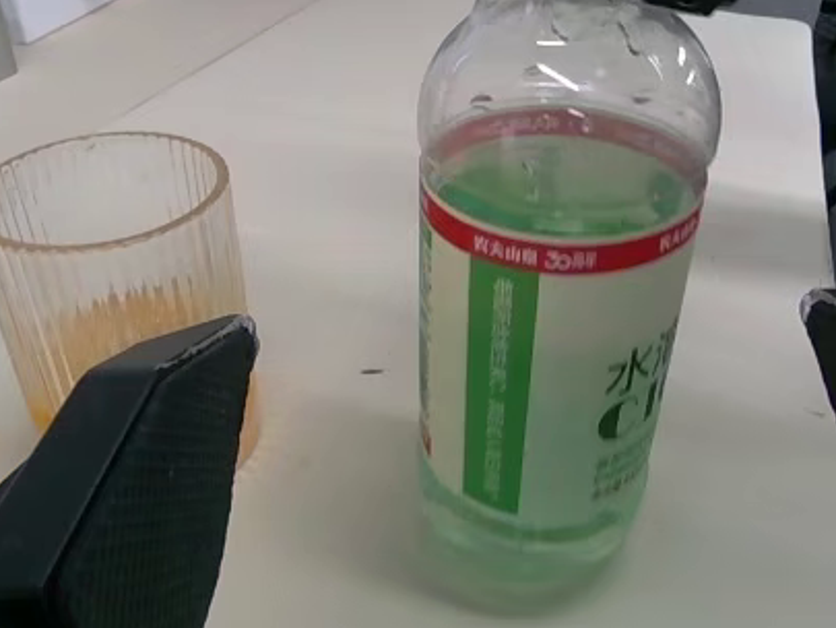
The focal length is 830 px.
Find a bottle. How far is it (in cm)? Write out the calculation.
Location: (568, 102)
Edge pixels: (422, 181), (704, 181)
Span in the image = 704 − 422 = 282 px
Physical span ≈ 6.1 cm
Depth = focal length × physical span ÷ span in the image = 830 × 6.1 ÷ 282 = 18.0 cm
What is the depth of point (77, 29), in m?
0.599
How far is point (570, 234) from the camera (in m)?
0.169
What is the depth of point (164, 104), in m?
0.498
